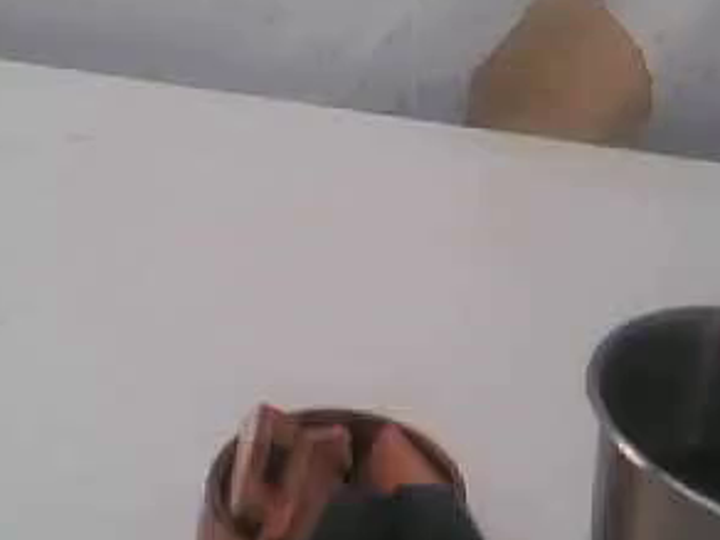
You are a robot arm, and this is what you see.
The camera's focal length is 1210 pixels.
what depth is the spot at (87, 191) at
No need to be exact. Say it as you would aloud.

fifty-nine centimetres

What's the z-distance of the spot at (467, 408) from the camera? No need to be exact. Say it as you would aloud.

forty-seven centimetres

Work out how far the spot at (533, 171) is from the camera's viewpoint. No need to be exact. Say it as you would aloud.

sixty-six centimetres

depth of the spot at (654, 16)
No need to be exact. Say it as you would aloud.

seventy-two centimetres

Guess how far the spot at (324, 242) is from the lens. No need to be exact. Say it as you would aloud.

fifty-seven centimetres

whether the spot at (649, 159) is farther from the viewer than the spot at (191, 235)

yes

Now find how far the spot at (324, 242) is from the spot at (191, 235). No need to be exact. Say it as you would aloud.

six centimetres

